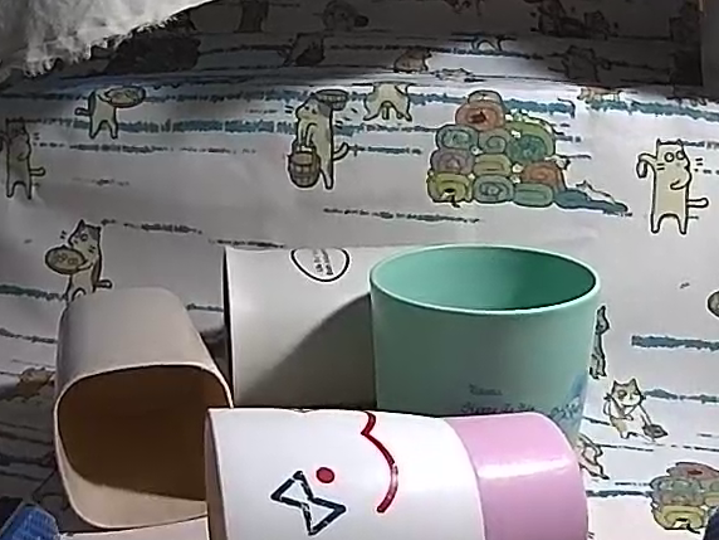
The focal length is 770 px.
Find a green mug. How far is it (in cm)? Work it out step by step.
Position in the image: (472, 329)
Edge pixels: (372, 318), (591, 350)
Apparent size = sqrt((591 - 372)**2 + (350 - 318)**2) = 221 px
Actual size ~ 8.3 cm
Distance = focal length * actual size / apparent size = 770 * 8.3 / 221 = 28.9 cm
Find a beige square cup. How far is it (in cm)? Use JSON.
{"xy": [130, 397], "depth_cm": 34.0}
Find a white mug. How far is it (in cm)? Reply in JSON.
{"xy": [353, 528], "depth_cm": 19.1}
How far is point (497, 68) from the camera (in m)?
0.465
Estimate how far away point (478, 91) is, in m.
0.408
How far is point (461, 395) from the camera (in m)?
0.275
